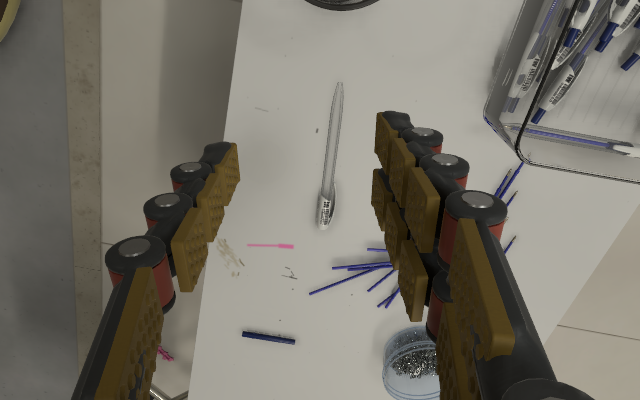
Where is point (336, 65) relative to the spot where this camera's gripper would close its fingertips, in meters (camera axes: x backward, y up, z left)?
(-0.164, 0.099, -0.019)

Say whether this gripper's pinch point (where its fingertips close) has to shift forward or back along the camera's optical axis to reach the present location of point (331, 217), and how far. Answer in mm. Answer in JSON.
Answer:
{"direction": "forward", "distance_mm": 223}

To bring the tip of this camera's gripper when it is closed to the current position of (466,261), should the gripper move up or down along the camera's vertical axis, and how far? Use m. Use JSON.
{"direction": "down", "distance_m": 0.021}

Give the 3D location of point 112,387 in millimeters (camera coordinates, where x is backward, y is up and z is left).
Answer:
(-73, -33, 36)

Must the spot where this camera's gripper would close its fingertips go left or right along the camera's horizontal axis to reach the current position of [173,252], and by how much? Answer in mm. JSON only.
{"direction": "left", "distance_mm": 34}

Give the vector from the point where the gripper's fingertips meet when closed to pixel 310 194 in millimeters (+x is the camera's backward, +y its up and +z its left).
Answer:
(-218, -3, 3)

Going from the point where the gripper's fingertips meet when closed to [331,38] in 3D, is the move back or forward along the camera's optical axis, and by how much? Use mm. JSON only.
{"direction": "forward", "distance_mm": 154}

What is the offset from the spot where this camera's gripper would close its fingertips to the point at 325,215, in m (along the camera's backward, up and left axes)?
(-0.216, -0.023, -0.011)

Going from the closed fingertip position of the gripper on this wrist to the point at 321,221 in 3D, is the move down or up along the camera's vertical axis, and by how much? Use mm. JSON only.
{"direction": "down", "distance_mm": 28}

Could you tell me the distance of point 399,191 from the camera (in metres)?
0.14

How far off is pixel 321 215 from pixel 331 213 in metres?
0.01

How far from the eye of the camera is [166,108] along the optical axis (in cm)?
75.0

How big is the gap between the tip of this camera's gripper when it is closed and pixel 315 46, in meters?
0.19

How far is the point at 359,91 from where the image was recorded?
342mm

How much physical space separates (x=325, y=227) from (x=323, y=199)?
3.0cm

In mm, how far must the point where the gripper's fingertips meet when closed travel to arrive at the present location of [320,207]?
215

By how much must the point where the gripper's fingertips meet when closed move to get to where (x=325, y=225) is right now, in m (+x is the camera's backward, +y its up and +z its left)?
(-0.222, -0.032, -0.011)

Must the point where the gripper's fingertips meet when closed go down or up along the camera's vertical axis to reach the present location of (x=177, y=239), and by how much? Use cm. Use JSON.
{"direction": "down", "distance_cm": 1.9}

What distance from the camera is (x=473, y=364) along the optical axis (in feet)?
0.24
